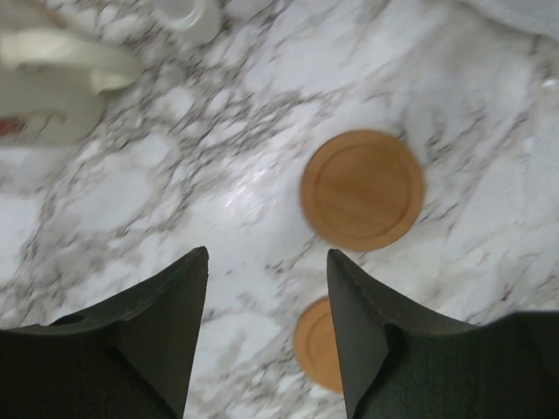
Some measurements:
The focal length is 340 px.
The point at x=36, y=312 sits 311 mm from the camera.
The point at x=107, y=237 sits 288 mm from the camera.
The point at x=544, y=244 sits 250 mm from the camera.
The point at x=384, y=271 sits 268 mm from the camera.
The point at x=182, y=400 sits 113 mm from the camera.
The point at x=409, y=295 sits 270 mm from the camera.
